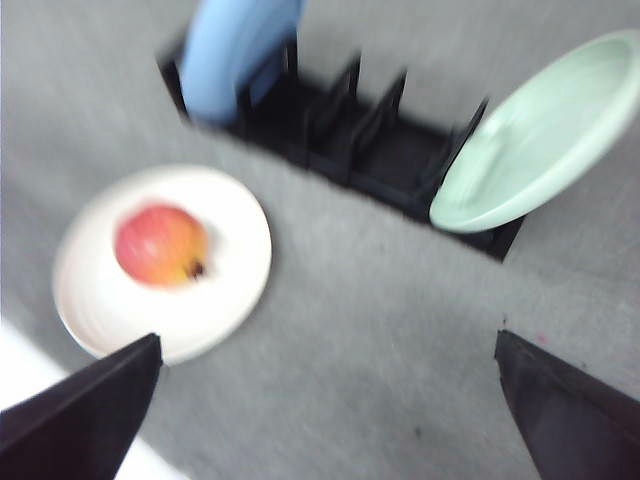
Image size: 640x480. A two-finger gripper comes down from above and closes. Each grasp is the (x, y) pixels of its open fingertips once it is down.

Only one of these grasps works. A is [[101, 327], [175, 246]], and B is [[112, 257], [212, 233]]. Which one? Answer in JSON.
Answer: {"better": "B", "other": "finger_hits_object"}

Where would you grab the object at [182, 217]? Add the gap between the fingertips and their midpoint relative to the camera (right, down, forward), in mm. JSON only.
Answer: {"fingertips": [[117, 276], [206, 218]], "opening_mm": 90, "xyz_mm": [-148, 7, 406]}

